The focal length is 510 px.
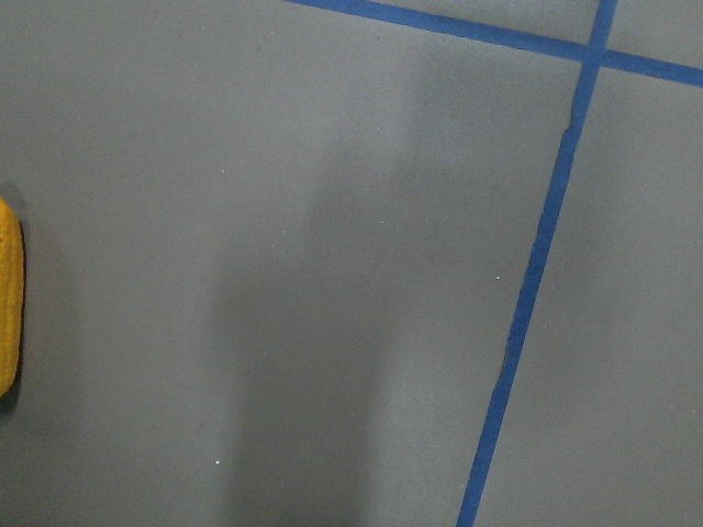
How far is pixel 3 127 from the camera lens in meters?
0.343

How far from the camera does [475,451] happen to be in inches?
12.56

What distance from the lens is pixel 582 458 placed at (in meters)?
0.312

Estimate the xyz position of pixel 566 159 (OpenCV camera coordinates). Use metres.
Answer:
(0.128, -0.061, 0.304)

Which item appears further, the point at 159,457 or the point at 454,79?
the point at 159,457

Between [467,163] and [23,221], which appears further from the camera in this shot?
[23,221]

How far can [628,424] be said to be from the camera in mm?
308

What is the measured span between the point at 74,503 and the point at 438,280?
11.56 inches

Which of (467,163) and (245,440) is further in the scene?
(245,440)

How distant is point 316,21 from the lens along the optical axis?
316mm

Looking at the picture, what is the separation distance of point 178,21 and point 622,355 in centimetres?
34.7

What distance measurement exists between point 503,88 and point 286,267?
17.3cm

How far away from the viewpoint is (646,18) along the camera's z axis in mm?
295

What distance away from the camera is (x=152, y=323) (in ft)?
1.109

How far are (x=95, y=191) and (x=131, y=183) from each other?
2.6 cm

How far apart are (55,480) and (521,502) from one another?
1.029ft

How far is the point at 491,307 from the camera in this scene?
1.029 ft

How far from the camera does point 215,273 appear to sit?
33.2 cm

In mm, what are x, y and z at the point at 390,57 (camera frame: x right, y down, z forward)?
(23, -126, 313)

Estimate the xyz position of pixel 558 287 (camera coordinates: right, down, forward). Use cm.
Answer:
(12.5, 1.5, 30.9)

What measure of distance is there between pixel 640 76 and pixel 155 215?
0.311 metres
